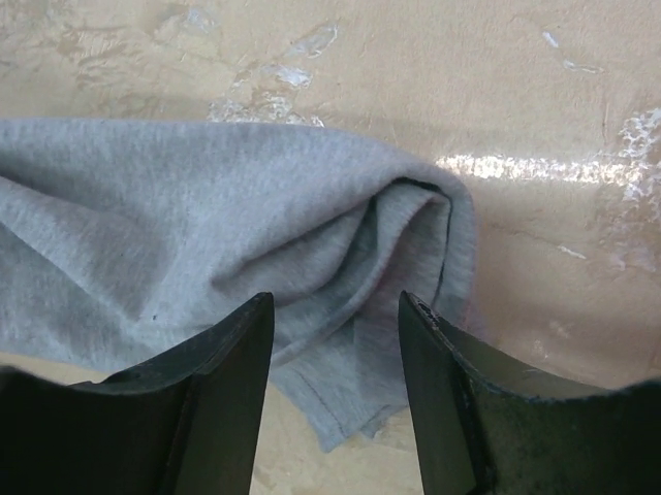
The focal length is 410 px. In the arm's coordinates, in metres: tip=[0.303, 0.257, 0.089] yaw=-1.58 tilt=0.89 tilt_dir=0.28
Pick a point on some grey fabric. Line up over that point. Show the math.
Grey fabric: at (143, 227)
Going straight down, the gripper lands at: (361, 291)
Offset right in the image ≈ -0.099 m
Offset up in the image ≈ 0.029 m
Image right, in the arm's axes = (cos(yaw), sin(yaw)) = (cos(-1.58), sin(-1.58)) = (-0.009, -1.000)
Image up, in the arm's axes = (-sin(yaw), cos(yaw)) = (1.000, -0.009)
Move = offset right × image right + offset up × image up = -0.099 × (-0.009, -1.000) + 0.029 × (1.000, -0.009) = (0.030, 0.099) m
New position = tip + move = (0.303, 0.257) + (0.030, 0.099) = (0.333, 0.356) m
Distance to move = √(0.030² + 0.099²) = 0.103 m
Lined up already (within 0.02 m)? 0.103 ≥ 0.02, so no
